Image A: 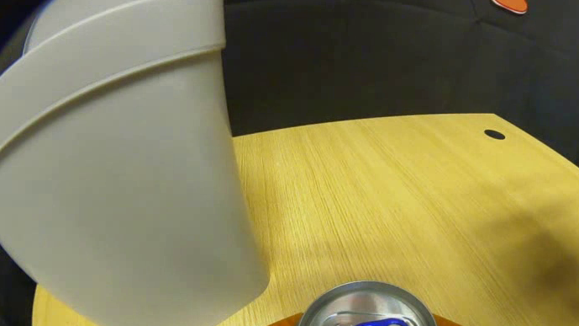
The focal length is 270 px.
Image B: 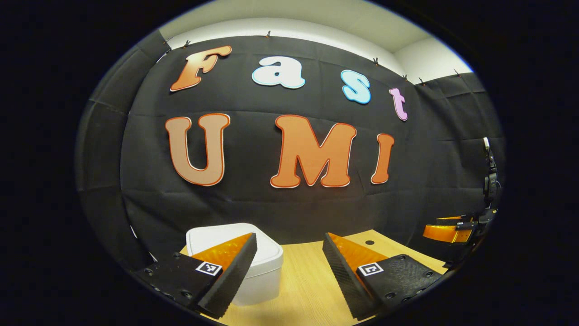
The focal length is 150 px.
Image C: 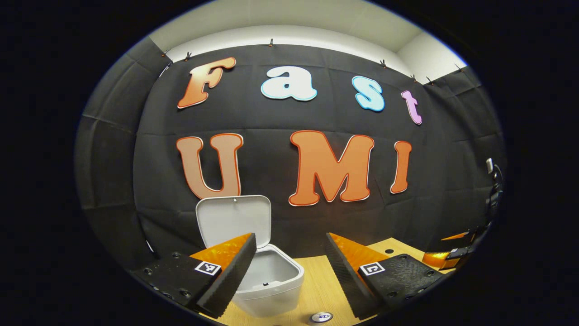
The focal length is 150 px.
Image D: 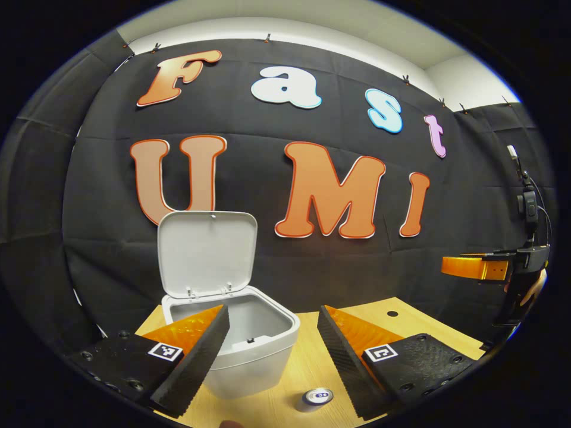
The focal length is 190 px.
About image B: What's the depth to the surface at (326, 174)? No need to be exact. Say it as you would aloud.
Fifty-nine centimetres.
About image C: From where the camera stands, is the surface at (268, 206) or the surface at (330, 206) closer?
The surface at (268, 206).
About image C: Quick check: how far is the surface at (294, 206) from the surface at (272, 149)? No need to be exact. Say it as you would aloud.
Twenty-seven centimetres.
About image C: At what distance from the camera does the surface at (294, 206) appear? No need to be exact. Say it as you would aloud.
Fifty-seven centimetres.
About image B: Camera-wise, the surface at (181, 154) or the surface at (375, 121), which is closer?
The surface at (181, 154).
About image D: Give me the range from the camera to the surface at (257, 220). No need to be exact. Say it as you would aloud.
Fifty-seven centimetres.
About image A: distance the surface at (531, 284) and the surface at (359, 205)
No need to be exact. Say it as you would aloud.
Twenty-seven centimetres.
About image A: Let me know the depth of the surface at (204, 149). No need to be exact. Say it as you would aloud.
Seventeen centimetres.
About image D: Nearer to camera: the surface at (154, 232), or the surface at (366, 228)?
The surface at (154, 232).
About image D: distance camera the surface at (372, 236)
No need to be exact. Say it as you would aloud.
Sixty-seven centimetres.
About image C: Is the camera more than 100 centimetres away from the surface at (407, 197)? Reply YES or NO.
NO.
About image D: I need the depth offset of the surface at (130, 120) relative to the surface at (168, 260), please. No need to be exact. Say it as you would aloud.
Twelve centimetres.
